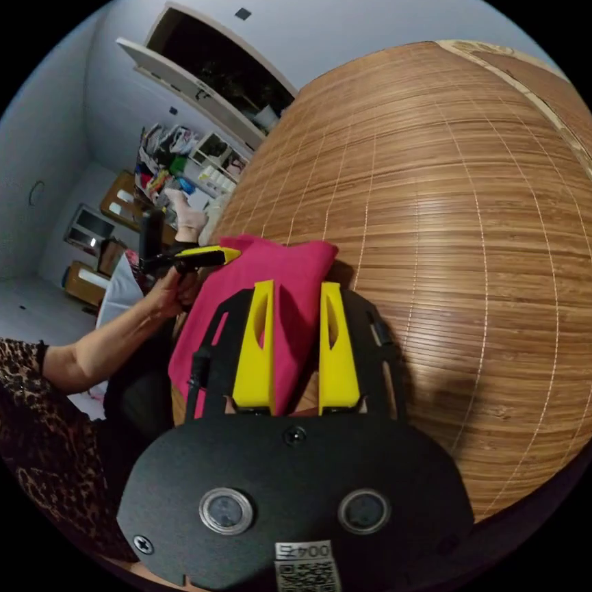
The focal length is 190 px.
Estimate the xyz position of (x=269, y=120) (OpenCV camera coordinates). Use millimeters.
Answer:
(-457, -2984, 2404)

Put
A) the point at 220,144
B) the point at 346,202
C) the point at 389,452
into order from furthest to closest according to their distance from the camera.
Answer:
the point at 220,144 > the point at 346,202 > the point at 389,452

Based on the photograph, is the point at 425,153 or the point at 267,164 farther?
the point at 267,164

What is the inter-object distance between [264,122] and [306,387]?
12.270ft

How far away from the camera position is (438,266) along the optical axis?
0.161 metres

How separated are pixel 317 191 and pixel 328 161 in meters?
0.089

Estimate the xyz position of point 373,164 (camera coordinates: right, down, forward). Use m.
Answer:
(0.128, -0.215, 0.255)

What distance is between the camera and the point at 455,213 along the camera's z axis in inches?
6.20

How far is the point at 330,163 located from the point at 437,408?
1.377 ft

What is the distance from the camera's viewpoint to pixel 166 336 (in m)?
0.542

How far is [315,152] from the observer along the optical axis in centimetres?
37.4

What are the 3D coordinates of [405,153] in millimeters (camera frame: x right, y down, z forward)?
(173, -222, 220)

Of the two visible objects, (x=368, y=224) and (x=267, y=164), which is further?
(x=267, y=164)

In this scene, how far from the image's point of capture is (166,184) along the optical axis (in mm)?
2028

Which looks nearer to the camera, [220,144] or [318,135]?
[318,135]

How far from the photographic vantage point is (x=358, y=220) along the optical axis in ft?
0.790

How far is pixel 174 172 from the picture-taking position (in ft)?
6.704

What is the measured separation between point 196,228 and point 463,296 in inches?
38.17

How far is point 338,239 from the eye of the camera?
0.834ft

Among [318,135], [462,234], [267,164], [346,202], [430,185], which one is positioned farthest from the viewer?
[267,164]

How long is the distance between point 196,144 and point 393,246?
2987mm

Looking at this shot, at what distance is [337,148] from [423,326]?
0.386 meters

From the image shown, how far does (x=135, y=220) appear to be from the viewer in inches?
137.01
